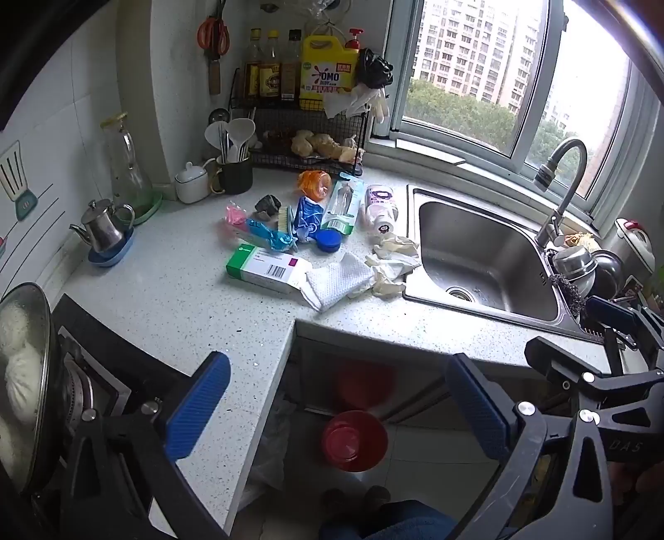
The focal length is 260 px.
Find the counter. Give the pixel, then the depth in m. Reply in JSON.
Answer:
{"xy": [174, 299], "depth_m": 0.345}

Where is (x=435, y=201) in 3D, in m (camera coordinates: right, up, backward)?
(0.269, 0.205, -0.615)

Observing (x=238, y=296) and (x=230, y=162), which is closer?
(x=238, y=296)

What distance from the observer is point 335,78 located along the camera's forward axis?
46.2cm

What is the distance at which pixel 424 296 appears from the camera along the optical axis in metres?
0.390

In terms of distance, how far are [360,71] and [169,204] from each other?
55.4 centimetres

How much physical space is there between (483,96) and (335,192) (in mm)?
605

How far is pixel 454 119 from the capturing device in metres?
0.631

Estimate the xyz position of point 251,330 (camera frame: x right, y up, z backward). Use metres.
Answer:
(-0.115, -0.072, -0.331)

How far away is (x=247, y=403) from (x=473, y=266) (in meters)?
0.734

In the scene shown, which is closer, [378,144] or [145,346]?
[145,346]

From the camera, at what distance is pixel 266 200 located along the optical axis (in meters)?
0.461

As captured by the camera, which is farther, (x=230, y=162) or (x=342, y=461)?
(x=342, y=461)

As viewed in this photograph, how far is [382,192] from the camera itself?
19.93 inches

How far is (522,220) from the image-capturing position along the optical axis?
639 mm

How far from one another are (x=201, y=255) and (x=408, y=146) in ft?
2.056

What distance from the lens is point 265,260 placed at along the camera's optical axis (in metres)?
0.383

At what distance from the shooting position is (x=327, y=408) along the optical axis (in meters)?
0.816
